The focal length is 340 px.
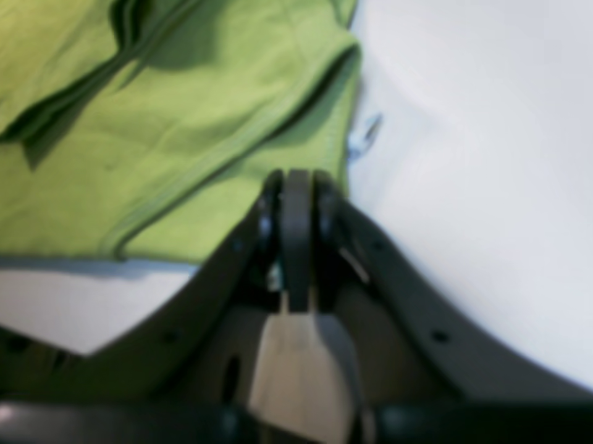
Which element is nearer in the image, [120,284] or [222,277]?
[222,277]

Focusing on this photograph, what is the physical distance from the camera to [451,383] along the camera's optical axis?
0.155 feet

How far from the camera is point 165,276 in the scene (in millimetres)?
141

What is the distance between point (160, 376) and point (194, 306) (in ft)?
0.06

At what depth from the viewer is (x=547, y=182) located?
9.5 cm

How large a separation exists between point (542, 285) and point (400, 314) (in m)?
0.06

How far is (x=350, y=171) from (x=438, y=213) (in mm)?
34

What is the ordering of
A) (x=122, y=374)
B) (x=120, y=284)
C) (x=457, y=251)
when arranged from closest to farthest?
(x=122, y=374) < (x=457, y=251) < (x=120, y=284)

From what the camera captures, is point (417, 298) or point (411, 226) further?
point (411, 226)

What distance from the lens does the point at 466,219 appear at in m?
0.10

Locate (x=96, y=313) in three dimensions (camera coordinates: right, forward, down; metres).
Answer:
(-0.093, 0.160, 0.043)

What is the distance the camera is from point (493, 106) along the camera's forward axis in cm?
10.4

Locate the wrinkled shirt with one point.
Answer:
(97,155)

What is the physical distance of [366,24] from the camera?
0.424 feet

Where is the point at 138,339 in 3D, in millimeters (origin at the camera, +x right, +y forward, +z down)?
(-27, 58, 20)

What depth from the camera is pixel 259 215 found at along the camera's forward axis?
0.09 m

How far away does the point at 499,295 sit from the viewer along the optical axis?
9.6cm

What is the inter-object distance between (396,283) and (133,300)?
12.5 cm
